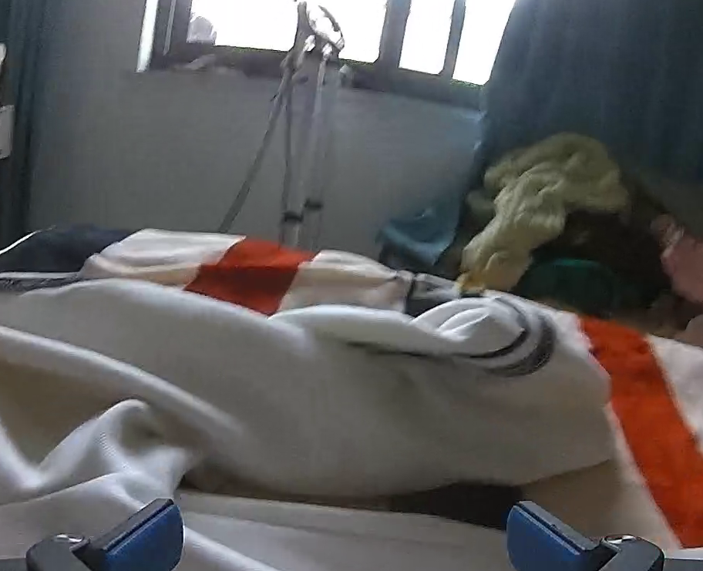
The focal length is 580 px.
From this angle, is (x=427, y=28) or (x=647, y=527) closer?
(x=647, y=527)

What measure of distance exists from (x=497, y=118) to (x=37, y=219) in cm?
146.0

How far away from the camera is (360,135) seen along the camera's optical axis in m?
1.649

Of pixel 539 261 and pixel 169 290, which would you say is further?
pixel 539 261

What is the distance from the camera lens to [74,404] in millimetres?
296

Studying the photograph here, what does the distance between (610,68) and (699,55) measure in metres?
0.333

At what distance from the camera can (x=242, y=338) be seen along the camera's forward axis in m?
0.328

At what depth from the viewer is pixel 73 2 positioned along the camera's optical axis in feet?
5.018

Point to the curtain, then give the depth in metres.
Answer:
(673, 35), 1.440 metres

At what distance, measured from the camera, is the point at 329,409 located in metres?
0.316

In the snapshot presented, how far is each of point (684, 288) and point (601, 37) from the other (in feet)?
2.557

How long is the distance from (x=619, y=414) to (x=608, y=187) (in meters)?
1.044

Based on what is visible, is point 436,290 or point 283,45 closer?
point 436,290

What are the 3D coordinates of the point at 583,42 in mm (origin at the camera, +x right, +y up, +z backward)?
(661, 723, -1465)

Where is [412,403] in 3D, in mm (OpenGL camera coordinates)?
(35, -68, -327)

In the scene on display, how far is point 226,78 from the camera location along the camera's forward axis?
1628 mm

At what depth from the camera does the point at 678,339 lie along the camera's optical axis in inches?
45.31

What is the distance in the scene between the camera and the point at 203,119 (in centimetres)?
164.9
